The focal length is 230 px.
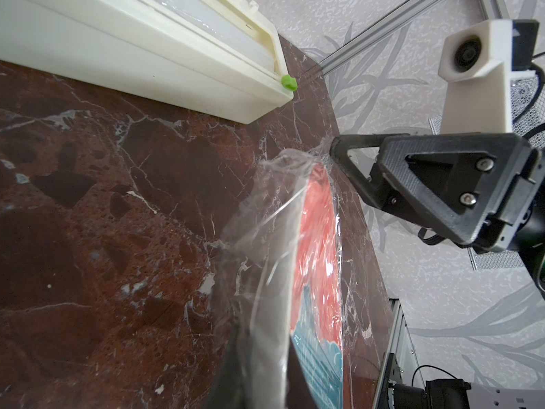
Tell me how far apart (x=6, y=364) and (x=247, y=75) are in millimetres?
241

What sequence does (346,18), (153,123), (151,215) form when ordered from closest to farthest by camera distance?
(151,215) → (153,123) → (346,18)

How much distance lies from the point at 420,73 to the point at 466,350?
2.439 feet

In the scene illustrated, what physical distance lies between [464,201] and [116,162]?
245 mm

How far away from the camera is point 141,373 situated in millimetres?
155

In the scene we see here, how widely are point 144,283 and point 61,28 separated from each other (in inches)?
6.21

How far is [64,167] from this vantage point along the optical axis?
0.480 ft

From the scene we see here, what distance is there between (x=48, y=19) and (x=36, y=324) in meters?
0.155

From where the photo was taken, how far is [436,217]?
147 millimetres

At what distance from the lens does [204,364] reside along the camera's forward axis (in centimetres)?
19.4

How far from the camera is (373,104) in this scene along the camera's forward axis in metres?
0.706

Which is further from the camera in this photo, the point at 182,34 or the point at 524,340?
the point at 524,340

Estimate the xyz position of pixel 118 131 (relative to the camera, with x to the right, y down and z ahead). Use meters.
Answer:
(-0.125, -0.055, 0.180)

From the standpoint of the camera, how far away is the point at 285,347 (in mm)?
64

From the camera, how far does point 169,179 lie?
0.676 ft

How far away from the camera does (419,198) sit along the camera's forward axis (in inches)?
5.72

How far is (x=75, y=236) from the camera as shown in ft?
0.469

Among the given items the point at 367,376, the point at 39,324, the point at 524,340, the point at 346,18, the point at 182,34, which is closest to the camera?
the point at 39,324

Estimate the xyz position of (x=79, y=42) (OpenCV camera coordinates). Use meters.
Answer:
(-0.118, -0.092, 0.133)

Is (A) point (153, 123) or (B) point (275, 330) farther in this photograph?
(A) point (153, 123)

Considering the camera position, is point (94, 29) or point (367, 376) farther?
point (367, 376)

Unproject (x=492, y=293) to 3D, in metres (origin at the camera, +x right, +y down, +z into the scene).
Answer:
(0.578, 0.219, 0.634)

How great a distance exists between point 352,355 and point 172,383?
35.1 cm
